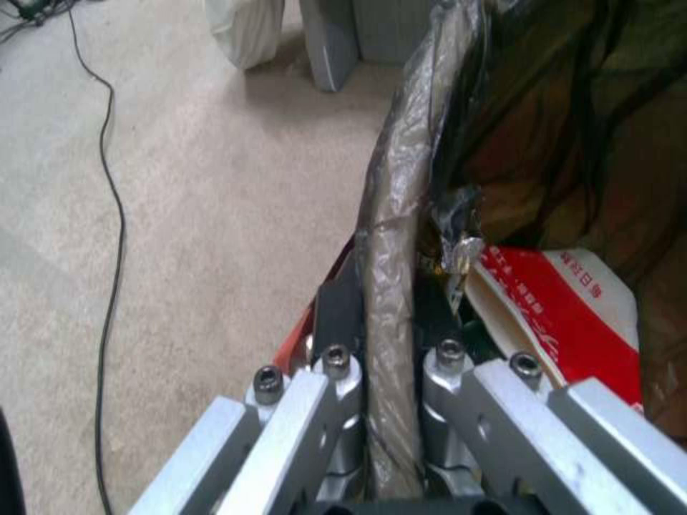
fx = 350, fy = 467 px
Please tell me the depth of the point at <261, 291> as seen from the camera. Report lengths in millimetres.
458 millimetres
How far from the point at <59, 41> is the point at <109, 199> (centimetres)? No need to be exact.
67 centimetres
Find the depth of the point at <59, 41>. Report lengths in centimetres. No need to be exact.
96 centimetres
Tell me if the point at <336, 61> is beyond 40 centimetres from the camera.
yes
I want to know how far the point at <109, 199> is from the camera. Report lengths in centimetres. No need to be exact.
59 centimetres
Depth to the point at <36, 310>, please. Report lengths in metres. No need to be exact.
0.49 metres
